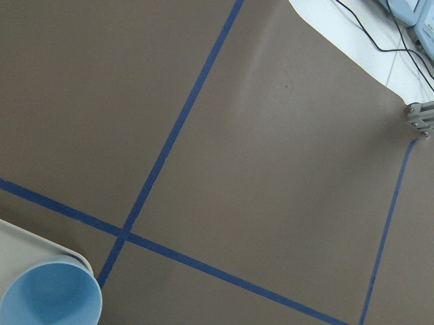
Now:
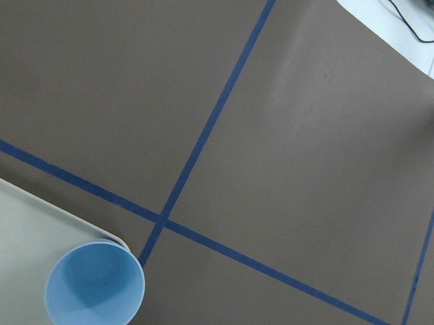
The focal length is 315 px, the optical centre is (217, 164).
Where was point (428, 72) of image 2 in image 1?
[386, 82]
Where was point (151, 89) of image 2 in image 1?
[112, 102]
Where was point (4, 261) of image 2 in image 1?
out of view
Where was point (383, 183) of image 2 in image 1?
[342, 190]
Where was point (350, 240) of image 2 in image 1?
[311, 245]
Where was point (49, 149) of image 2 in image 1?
[3, 165]
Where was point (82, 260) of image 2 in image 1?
[40, 278]
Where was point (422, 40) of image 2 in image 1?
[380, 49]
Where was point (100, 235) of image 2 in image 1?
[59, 251]
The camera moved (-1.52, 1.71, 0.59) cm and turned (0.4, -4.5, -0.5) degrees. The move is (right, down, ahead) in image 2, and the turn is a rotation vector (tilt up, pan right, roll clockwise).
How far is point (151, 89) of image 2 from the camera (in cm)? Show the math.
In image 1: (112, 102)
Lens distortion: small
With the camera's turn undone = (112, 102) rotated by (-0.4, 4.5, 0.5) degrees = (139, 105)
Shift in y = 105 - 89 = 16 px
Pixels from centre = 105 - 164 = -59 px
Depth = (focal length × move down - pixels from centre × move ahead) / shift = (315 × 1.71 - (-59) × 0.59) / 16 = (538.65 - (-34.81)) / 16 = 573.46 / 16 = 35.8 cm
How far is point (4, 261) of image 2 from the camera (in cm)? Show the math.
In image 1: out of view, so can't triangulate
Estimated depth ≈ 30.1 cm
